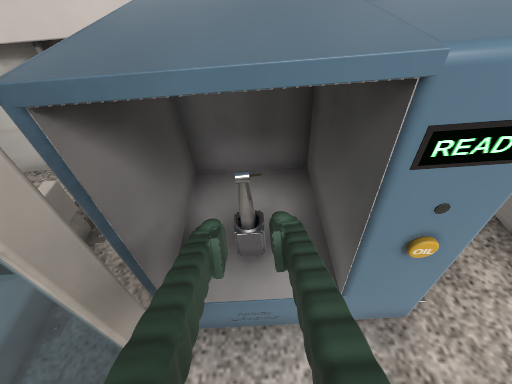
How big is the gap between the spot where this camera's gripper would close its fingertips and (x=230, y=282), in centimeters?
8.2

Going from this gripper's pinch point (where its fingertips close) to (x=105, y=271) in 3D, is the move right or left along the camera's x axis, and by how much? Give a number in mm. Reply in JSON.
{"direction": "left", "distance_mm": 79}

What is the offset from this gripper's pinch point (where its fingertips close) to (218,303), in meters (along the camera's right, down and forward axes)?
(-0.032, 0.073, 0.041)

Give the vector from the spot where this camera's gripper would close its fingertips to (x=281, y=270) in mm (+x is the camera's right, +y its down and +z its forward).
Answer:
(26, 17, -32)

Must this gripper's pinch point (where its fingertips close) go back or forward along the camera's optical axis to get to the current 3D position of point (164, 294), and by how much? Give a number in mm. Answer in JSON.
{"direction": "back", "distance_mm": 105}

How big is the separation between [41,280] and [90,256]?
2.4cm

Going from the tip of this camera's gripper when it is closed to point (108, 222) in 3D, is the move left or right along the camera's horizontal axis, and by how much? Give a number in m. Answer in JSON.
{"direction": "left", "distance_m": 0.093}

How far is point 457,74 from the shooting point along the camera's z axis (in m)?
0.11

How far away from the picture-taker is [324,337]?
3.43 inches

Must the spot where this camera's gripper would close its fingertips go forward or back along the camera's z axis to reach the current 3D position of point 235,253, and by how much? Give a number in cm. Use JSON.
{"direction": "forward", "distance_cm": 8.1}

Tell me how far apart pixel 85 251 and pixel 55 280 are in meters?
0.02

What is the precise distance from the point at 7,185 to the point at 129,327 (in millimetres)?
126

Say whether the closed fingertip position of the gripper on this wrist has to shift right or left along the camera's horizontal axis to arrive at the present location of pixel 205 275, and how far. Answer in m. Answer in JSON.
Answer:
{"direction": "left", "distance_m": 0.025}

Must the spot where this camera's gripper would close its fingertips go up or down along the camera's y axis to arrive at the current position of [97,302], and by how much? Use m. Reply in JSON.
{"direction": "down", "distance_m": 0.021}

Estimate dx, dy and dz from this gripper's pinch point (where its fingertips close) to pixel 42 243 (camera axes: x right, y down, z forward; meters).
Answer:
(-0.085, -0.019, -0.116)

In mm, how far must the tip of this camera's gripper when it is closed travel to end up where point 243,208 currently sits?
41

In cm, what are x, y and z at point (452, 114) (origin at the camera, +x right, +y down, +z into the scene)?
(9.4, -3.7, 12.7)

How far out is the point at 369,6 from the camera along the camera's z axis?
0.17 meters

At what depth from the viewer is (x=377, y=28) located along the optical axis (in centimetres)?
13.2

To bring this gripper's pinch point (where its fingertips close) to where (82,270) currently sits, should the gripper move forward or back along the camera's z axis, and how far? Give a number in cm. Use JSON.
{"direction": "back", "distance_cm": 9.4}
